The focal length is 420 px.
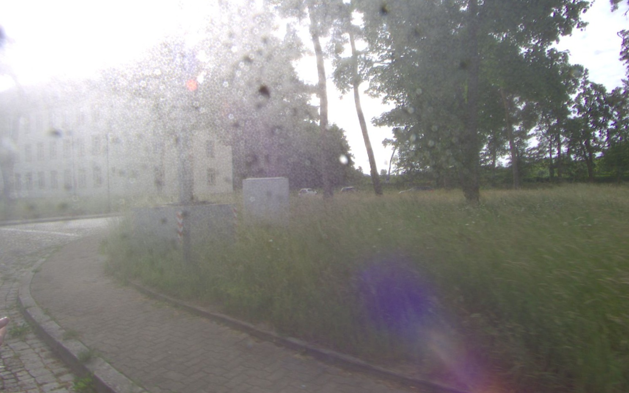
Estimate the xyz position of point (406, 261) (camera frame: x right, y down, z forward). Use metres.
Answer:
(0.96, 0.65, 4.36)

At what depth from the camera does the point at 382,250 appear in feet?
15.2

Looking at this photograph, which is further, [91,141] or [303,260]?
[91,141]

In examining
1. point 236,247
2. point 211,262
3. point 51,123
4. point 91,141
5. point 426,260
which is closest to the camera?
point 426,260

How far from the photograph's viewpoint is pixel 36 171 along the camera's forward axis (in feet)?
176

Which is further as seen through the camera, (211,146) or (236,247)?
(211,146)

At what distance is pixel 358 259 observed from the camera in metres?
4.46

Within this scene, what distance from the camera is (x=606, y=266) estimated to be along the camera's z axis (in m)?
3.46

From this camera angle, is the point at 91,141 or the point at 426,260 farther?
the point at 91,141

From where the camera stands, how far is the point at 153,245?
725 centimetres

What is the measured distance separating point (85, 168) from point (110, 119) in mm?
7131

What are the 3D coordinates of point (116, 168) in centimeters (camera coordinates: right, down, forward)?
(-2158, -292, 4516)

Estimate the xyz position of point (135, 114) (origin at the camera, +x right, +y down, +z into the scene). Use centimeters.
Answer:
(-1949, -852, 4495)

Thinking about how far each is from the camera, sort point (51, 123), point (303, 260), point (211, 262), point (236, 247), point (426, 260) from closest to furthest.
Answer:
1. point (426, 260)
2. point (303, 260)
3. point (211, 262)
4. point (236, 247)
5. point (51, 123)

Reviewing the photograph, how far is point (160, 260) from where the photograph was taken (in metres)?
6.68

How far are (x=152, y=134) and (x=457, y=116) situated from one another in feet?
127

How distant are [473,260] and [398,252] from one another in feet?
4.54

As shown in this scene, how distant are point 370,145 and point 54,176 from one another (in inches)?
1638

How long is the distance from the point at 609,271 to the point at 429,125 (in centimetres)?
1450

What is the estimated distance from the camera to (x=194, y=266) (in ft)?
19.5

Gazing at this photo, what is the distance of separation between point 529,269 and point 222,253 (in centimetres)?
384

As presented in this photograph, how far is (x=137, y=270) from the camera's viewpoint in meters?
6.62

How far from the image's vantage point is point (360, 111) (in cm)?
3319
